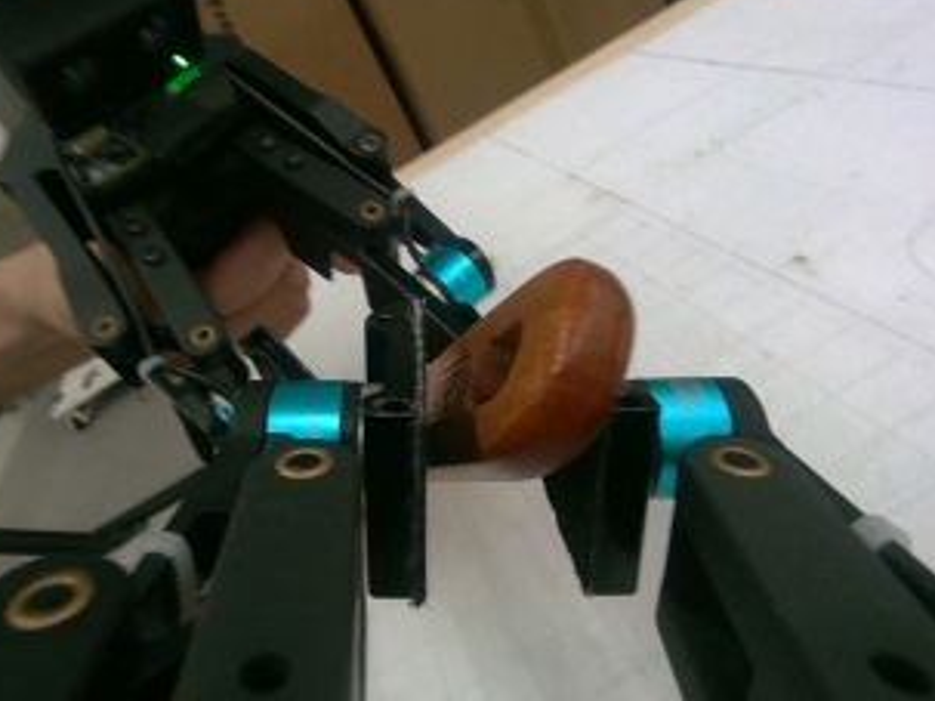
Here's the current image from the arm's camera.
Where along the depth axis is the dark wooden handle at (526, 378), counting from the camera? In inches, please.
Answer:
It's about 3.0 inches away.
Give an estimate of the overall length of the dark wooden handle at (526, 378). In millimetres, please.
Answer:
Probably 32 millimetres.
